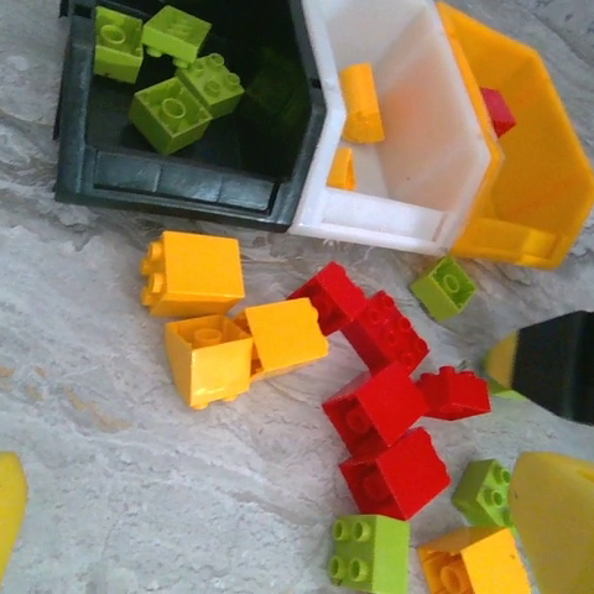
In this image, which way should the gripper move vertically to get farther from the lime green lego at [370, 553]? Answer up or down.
up
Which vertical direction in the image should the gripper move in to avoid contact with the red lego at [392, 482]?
up
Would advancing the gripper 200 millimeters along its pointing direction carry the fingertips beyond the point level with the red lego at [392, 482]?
yes
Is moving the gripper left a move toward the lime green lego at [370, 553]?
no
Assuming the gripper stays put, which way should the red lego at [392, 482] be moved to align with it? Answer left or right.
left
